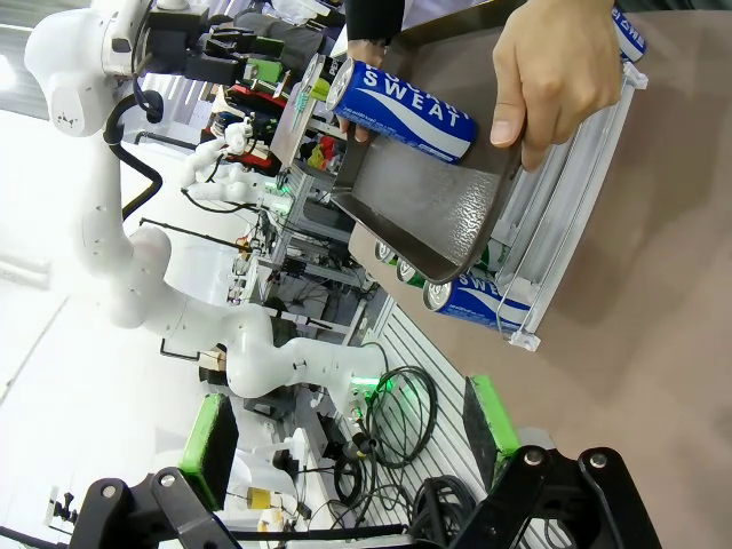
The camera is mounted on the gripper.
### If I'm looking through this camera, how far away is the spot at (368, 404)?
Roughly 100.6cm from the viewpoint.

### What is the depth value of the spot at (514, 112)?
The spot at (514, 112) sits about 27.2cm away.

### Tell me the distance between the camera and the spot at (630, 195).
I'd estimate 39.7cm.

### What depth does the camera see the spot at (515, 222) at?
55.7cm, roughly.

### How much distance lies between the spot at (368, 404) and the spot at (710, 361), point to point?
Roughly 82.1cm in a straight line.

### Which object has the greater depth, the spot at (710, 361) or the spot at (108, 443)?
The spot at (108, 443) sits farther back.

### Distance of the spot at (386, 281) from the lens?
About 86.8cm from the camera.

